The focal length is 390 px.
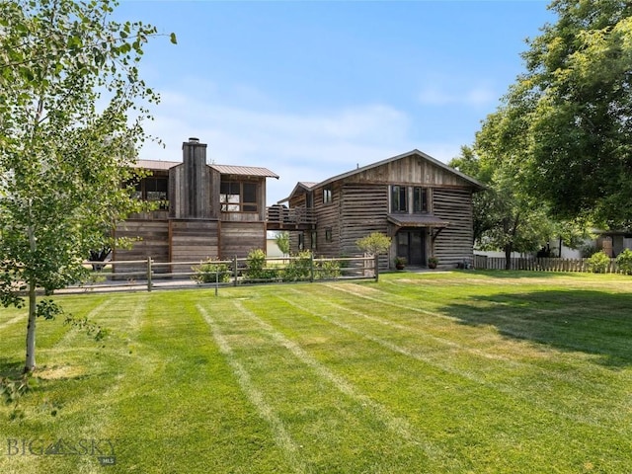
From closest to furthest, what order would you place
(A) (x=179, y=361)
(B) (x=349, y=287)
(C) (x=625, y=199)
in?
(A) (x=179, y=361), (C) (x=625, y=199), (B) (x=349, y=287)

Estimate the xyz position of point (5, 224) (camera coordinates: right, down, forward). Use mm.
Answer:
(-3352, -133, 4262)

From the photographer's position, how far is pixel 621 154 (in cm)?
1073

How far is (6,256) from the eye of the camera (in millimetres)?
4578

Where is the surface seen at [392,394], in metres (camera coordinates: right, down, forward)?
(0.87, 1.79, 4.50)

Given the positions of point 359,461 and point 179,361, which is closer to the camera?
point 359,461

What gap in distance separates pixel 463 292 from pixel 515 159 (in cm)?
521

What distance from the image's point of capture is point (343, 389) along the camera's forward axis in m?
4.66

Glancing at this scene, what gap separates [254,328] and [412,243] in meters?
19.3

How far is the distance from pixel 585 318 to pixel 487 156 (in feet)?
29.9

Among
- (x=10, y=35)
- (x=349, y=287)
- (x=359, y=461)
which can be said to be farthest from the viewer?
(x=349, y=287)

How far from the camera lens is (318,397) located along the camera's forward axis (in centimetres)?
445

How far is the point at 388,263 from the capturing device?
957 inches

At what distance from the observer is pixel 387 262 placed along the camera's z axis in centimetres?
2431

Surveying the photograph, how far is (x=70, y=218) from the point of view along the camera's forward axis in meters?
4.75

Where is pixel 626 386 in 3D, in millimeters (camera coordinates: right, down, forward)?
(3690, 1778, 4691)

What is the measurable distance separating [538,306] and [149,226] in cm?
1806

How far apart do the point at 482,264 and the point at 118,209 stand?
30.5 meters

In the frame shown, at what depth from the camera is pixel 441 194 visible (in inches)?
1026

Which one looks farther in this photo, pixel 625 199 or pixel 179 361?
pixel 625 199

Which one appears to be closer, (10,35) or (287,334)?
(10,35)

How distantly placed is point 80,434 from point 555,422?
450 cm

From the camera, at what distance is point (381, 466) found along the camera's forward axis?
124 inches
